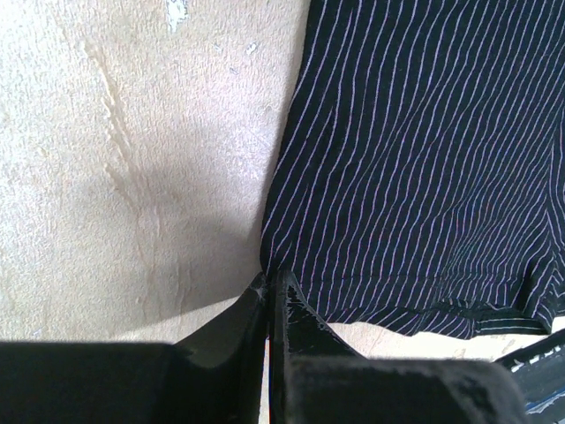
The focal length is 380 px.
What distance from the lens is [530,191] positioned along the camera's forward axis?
19.0 centimetres

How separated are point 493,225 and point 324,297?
0.100 metres

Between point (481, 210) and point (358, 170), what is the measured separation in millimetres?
79

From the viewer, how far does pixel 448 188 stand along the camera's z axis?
0.553ft

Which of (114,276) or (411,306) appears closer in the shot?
(114,276)

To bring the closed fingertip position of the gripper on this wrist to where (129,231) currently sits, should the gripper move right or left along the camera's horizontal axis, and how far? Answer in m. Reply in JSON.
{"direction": "left", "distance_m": 0.047}

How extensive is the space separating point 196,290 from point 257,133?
0.062 m

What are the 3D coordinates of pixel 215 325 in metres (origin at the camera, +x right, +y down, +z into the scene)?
(-0.016, 0.027, 0.091)

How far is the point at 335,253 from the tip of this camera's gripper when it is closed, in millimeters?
28

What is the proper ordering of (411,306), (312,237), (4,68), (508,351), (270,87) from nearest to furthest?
(4,68), (270,87), (312,237), (411,306), (508,351)

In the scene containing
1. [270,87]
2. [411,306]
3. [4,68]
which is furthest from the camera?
[411,306]

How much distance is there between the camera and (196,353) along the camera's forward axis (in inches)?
2.81

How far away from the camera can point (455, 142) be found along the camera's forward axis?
160 mm

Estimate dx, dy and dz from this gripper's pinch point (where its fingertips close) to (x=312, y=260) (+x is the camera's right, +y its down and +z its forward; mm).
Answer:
(14, -7, 8)

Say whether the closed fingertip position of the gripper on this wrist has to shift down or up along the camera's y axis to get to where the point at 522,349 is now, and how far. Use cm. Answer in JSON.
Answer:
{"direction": "down", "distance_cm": 7.8}

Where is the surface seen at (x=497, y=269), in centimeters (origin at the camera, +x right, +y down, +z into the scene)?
(12.2, 3.3, 20.8)

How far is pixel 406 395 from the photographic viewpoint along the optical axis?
0.100ft

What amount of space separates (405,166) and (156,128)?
0.097 metres

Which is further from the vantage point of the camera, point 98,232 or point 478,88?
point 478,88

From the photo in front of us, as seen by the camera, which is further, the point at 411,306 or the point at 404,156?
the point at 411,306

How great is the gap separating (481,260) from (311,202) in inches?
4.54

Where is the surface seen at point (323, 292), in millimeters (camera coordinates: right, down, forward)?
(18, 35, 165)

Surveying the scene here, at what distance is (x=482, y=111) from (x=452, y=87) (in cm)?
2.2

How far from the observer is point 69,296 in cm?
12.6

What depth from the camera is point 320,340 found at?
0.268 feet

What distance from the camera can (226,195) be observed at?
130 millimetres

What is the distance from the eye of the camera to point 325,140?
13.6 cm
